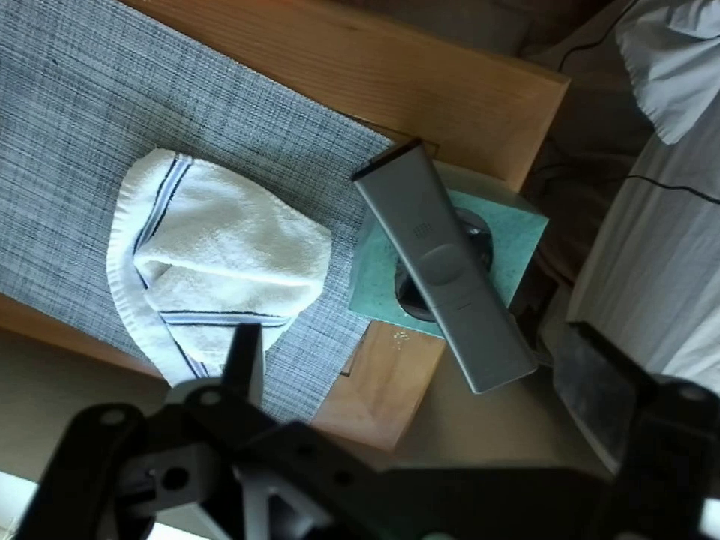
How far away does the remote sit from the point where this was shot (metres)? 0.397
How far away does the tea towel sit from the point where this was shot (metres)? 0.537
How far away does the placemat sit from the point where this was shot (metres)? 0.518
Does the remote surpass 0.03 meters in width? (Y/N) Y
